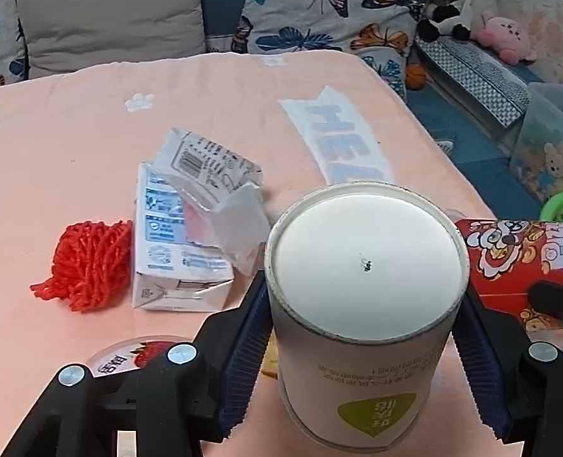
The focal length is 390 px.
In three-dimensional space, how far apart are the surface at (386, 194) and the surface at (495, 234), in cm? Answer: 11.5 centimetres
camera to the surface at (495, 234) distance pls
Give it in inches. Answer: 7.4 inches
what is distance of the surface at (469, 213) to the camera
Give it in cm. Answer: 35.7 centimetres
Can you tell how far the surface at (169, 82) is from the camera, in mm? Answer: 491 millimetres
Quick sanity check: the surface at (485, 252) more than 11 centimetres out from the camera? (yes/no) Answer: yes
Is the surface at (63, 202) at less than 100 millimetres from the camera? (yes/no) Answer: no
